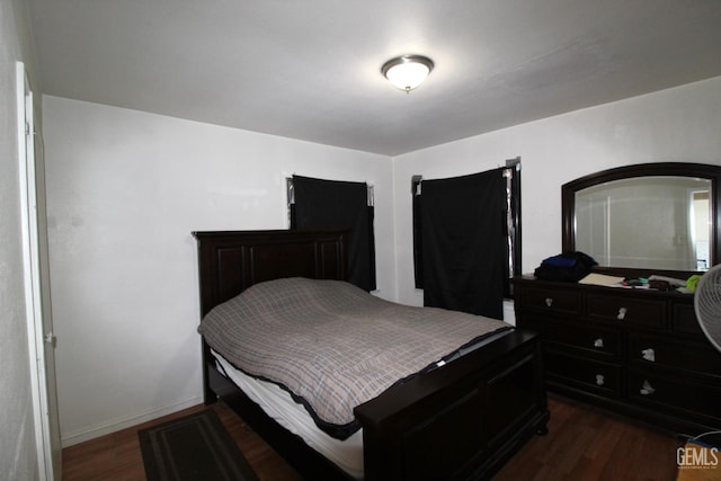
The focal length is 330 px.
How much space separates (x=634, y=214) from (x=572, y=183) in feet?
1.65

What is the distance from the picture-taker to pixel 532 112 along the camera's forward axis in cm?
280

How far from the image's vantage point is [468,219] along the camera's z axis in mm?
3510

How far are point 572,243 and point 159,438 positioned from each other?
356 cm

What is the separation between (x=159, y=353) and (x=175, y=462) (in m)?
0.86

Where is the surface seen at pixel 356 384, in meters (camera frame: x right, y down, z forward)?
(-0.02, 0.61, 1.41)

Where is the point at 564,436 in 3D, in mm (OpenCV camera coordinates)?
(1335, 1280, 2160)

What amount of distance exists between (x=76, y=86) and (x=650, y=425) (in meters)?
4.37

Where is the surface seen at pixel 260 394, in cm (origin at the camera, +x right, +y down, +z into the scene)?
(-56, 86, 185)

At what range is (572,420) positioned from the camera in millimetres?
2334

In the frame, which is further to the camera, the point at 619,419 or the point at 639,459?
the point at 619,419

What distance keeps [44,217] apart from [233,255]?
120cm

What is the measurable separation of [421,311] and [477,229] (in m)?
1.38

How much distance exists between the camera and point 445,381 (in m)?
1.44

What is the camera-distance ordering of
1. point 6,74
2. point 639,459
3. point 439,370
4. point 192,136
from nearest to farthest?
1. point 6,74
2. point 439,370
3. point 639,459
4. point 192,136

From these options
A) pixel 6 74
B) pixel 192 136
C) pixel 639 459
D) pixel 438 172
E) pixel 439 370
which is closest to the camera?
pixel 6 74

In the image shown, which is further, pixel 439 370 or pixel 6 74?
pixel 439 370

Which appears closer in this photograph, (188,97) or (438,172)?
(188,97)

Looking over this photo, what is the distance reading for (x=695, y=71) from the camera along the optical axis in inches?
83.2

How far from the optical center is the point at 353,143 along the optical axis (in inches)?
143

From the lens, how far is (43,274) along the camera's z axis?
1.77 m

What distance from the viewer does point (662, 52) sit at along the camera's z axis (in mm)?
1859

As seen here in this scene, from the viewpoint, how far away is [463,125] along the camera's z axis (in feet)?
10.2
